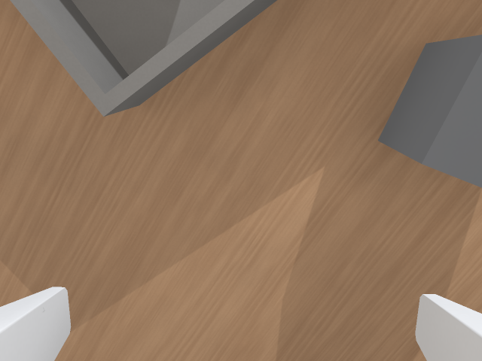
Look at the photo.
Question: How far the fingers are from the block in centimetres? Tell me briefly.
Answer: 9 cm.

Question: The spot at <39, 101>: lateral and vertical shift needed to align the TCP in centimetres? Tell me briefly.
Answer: Roughly 9 cm to the left and 5 cm up.

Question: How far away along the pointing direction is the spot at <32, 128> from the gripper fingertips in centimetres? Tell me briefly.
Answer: Approx. 8 cm.

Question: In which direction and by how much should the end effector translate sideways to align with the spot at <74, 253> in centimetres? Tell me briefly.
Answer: Approximately 9 cm to the left.

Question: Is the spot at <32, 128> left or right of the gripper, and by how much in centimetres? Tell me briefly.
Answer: 10 cm to the left, more or less.

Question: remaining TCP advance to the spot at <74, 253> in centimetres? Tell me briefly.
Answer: About 9 cm along the axis.

